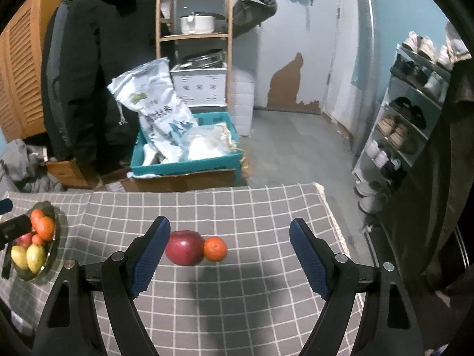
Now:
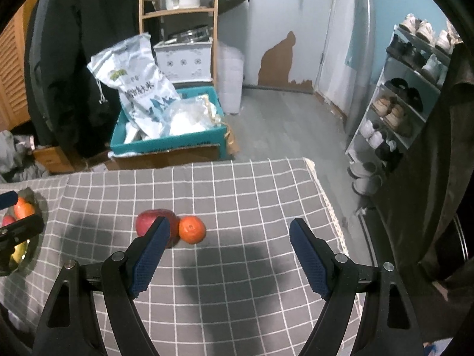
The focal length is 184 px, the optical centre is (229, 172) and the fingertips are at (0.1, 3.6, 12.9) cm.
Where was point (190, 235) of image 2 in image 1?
[215, 254]
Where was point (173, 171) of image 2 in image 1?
[196, 195]
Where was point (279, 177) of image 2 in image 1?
[292, 201]
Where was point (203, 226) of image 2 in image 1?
[225, 246]
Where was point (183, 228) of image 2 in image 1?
[208, 248]
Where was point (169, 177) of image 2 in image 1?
[193, 201]
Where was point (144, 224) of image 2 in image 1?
[174, 244]
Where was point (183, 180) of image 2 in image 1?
[205, 204]
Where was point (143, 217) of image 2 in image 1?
[173, 239]
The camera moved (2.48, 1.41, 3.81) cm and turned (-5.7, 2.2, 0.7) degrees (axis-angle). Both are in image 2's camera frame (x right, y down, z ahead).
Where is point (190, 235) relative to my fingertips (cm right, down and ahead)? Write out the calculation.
Same point in image 1: (215, 254)
Lens distortion: too large to triangulate
Depth by eye: about 26.9 cm
Right of the camera: about -6.0 cm
Down from the camera: about 9.8 cm
Offset = (right, down, depth) - fingertips = (-6.0, 9.8, 26.9) - (0.1, 3.6, 12.9) = (-6.1, 6.2, 14.0) cm
Would the fingertips close on that exact spot? no
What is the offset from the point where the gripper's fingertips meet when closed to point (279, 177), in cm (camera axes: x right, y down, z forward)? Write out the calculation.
Same point in image 1: (292, 201)
Lens distortion: small
Without the rotation = (292, 201) rotated by (5.7, -2.2, -0.7) degrees = (284, 182)
Parallax in x = 284 - 279 = 5 px, too small to triangulate
Depth by eye: about 36.5 cm
Right of the camera: about 10.2 cm
Down from the camera: about 1.0 cm
Offset = (right, down, depth) - fingertips = (10.2, 1.0, 36.5) - (0.1, 3.6, 12.9) = (10.1, -2.6, 23.6) cm
Would the fingertips close on that exact spot? no
